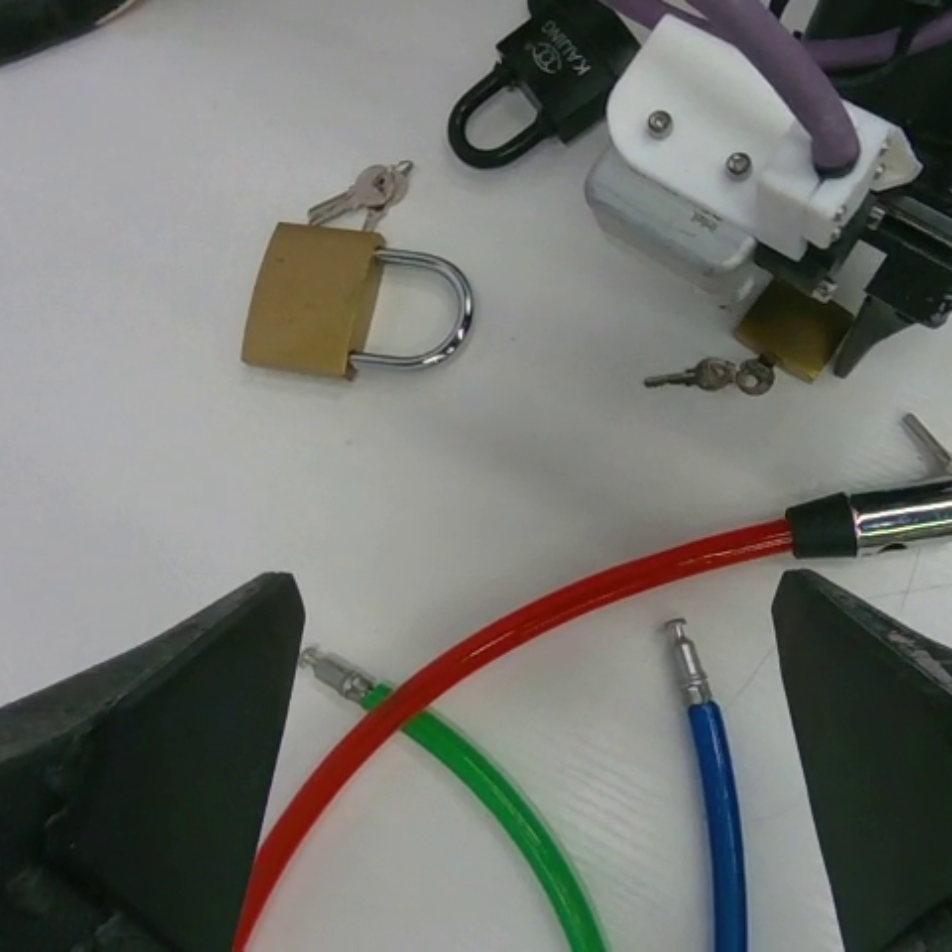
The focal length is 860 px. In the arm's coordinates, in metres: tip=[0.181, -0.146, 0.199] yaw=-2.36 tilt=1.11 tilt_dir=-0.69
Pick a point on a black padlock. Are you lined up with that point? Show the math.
Black padlock: at (568, 54)
Going straight down, the gripper lands at: (644, 631)
Gap right in the image ≈ -0.020 m
Gap up in the image ≈ 0.238 m
Image right, in the arm's axes = (cos(yaw), sin(yaw)) = (cos(-2.36), sin(-2.36)) = (-0.710, -0.704)
Image up, in the arm's axes = (-sin(yaw), cos(yaw)) = (0.704, -0.710)
Move = gap right * image right + gap up * image up = -0.020 * (-0.710, -0.704) + 0.238 * (0.704, -0.710) = (0.182, -0.155) m
Goal = tip + move = (0.181, -0.146) + (0.182, -0.155) = (0.363, -0.301) m
Distance to move = sqrt(0.182^2 + (-0.155)^2) = 0.239 m
Lined up (within 0.02 m)? 0.239 >= 0.02, so no
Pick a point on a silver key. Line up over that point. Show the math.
Silver key: at (369, 189)
Going straight down, the gripper lands at: (644, 631)
Gap right in the image ≈ -0.117 m
Gap up in the image ≈ 0.200 m
Image right, in the arm's axes = (cos(yaw), sin(yaw)) = (cos(-2.36), sin(-2.36)) = (-0.710, -0.704)
Image up, in the arm's axes = (-sin(yaw), cos(yaw)) = (0.704, -0.710)
Move = gap right * image right + gap up * image up = -0.117 * (-0.710, -0.704) + 0.200 * (0.704, -0.710) = (0.224, -0.060) m
Goal = tip + move = (0.181, -0.146) + (0.224, -0.060) = (0.405, -0.206) m
Distance to move = sqrt(0.224^2 + (-0.060)^2) = 0.232 m
Lined up before moving (within 0.02 m)? 0.232 >= 0.02, so no
